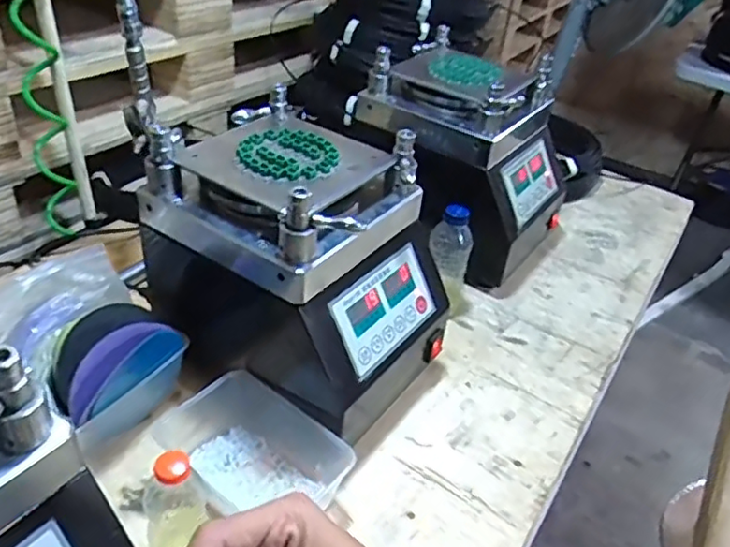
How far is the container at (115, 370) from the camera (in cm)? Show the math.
Edge pixels: (53, 392), (186, 337)
True span ≈ 14.8 cm
Apparent span = sqrt((186 - 53)^2 + (392 - 337)^2) = 144 px
Focal length ≈ 620 px
Distance = focal length * true span / apparent span = 620 * 14.8 / 144 = 63.7 cm
